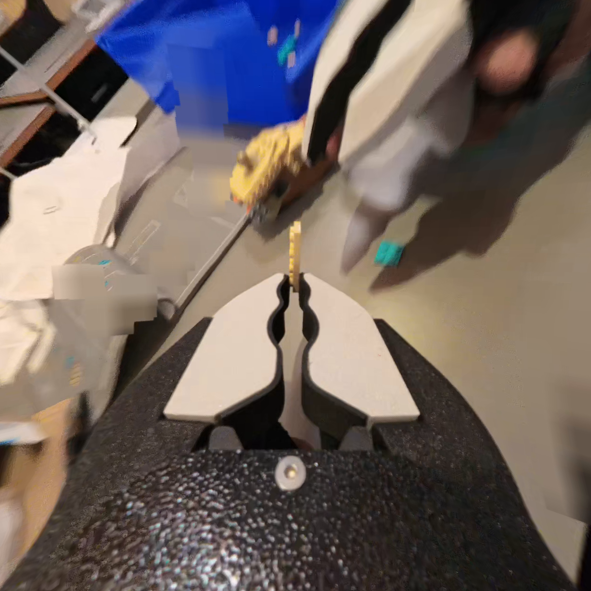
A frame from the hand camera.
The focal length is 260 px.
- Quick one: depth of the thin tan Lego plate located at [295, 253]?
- About 12.2 centimeters.
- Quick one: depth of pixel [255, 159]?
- About 19.6 centimeters.
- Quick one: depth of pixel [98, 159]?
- About 34.6 centimeters.
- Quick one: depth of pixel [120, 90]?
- About 52.9 centimeters.
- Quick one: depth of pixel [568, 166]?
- About 16.6 centimeters.
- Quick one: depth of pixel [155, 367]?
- About 7.5 centimeters.
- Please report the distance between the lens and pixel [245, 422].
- 6.7 centimeters from the camera.
